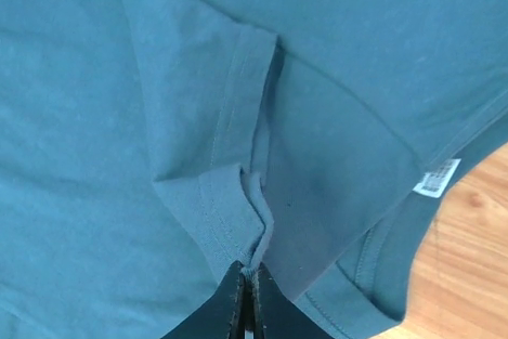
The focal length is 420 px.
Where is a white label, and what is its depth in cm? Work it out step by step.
Location: (434, 183)
Opposite edges: (425, 195), (452, 159)
Span in the image = √((452 - 425)² + (195 - 159)²) = 45 px
Physical span ≈ 2.5 cm
Distance from the camera = focal length · physical span / span in the image = 420 · 2.5 / 45 = 23.3 cm
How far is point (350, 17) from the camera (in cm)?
23.5
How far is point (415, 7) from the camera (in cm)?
23.3
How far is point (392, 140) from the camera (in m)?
0.240
